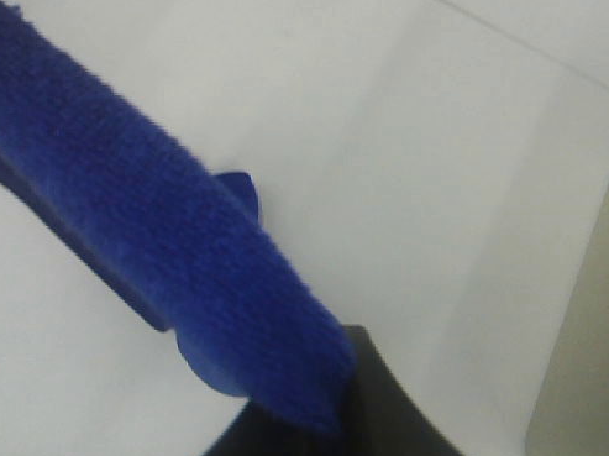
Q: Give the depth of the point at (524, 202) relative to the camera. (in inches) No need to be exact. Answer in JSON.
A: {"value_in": 22}
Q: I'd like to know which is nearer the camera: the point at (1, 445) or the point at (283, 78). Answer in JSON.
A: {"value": "point at (1, 445)"}
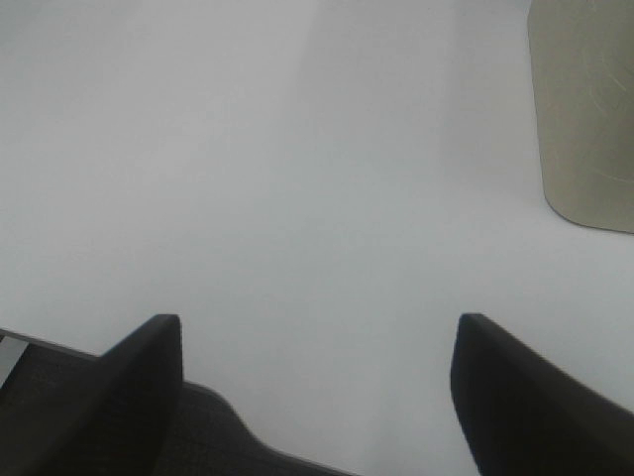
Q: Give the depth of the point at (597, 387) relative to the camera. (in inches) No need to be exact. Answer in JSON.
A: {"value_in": 13}
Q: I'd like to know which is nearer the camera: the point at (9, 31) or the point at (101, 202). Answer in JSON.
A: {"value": "point at (101, 202)"}
